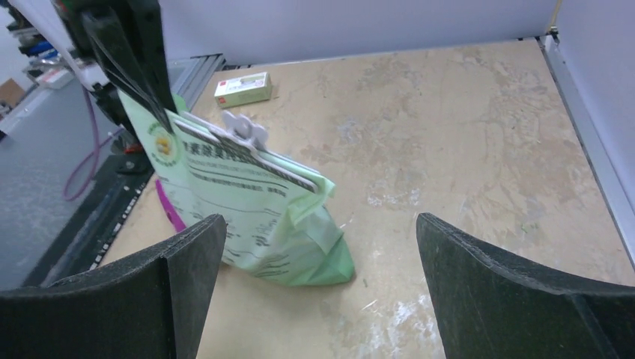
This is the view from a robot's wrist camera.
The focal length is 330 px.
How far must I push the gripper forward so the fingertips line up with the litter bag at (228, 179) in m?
Approximately 0.113 m.

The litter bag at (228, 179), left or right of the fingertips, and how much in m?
0.088 m left.

